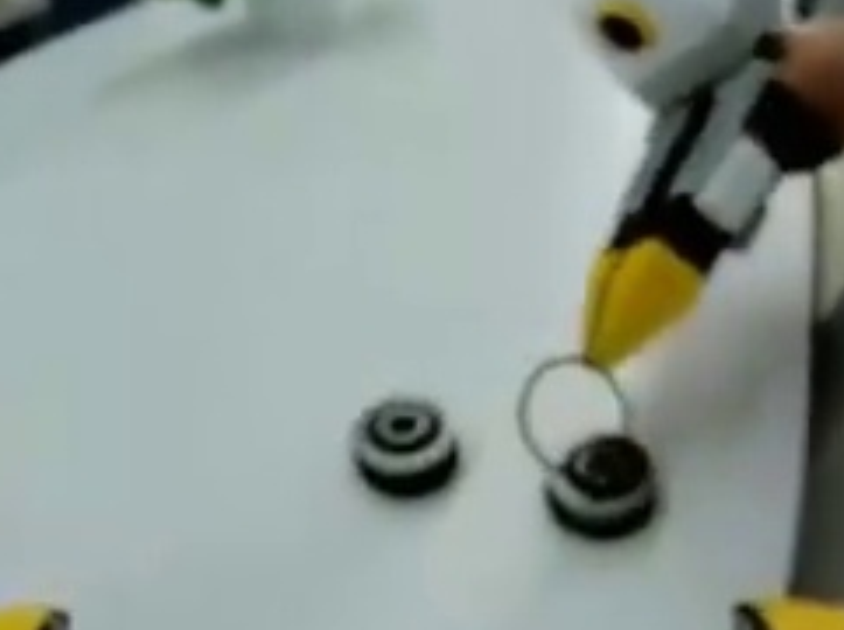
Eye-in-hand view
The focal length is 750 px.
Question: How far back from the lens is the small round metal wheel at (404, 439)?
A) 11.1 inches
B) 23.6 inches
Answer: A

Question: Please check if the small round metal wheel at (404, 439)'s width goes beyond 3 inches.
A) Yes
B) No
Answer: B

